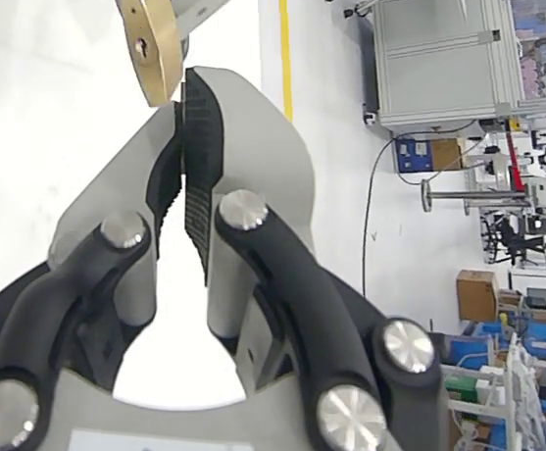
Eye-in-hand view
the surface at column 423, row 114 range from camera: 3.4m
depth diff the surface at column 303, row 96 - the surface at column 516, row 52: -0.4m
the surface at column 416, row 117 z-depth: 3.4m
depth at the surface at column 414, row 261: 4.5m
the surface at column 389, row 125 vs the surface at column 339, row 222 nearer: The surface at column 339, row 222
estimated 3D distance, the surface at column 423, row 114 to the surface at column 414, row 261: 1.6m
